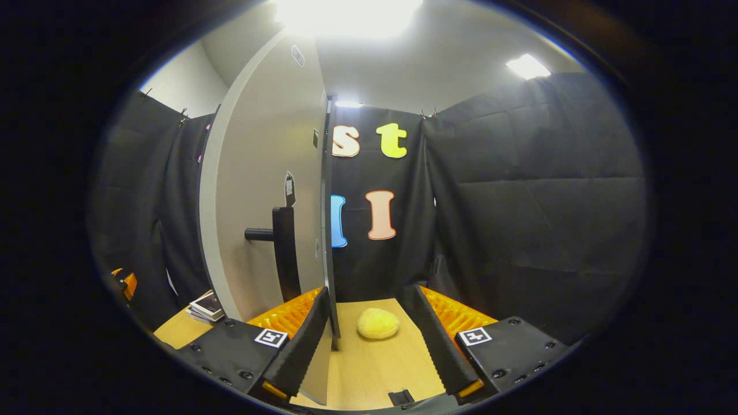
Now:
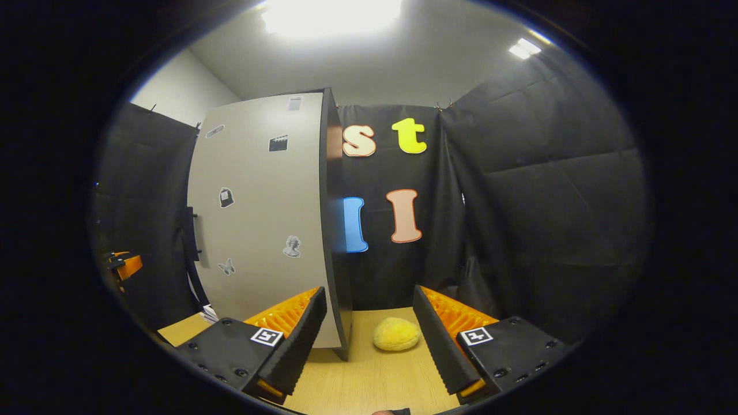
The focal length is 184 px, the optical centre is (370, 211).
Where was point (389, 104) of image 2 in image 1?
[376, 107]
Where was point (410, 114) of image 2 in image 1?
[395, 119]
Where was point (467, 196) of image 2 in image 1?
[439, 201]
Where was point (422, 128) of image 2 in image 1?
[404, 134]
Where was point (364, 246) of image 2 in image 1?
[344, 242]
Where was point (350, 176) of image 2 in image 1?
[333, 175]
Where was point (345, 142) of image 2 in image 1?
[331, 141]
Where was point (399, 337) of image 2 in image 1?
[381, 326]
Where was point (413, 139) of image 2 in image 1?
[395, 144]
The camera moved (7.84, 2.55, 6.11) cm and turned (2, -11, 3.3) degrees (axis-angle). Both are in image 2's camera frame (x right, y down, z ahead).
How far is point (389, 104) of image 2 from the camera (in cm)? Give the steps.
In image 1: (376, 107)
Lens distortion: too large to triangulate
Estimated depth ≈ 103.1 cm
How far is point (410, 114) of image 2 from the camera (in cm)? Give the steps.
In image 1: (395, 119)
Lens distortion: too large to triangulate
Estimated depth ≈ 99.2 cm
